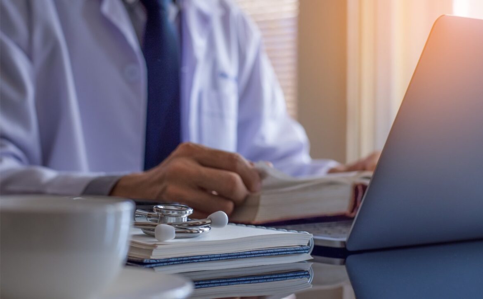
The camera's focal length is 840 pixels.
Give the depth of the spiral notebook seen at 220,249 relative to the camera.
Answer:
about 813 millimetres
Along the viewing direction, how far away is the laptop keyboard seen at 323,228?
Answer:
about 1149 millimetres
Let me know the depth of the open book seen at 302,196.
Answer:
about 1153 millimetres
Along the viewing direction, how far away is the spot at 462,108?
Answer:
about 908 millimetres
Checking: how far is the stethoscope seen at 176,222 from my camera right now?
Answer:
about 869 millimetres
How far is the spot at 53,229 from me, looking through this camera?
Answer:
about 625 millimetres
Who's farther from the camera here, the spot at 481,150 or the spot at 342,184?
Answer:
the spot at 342,184
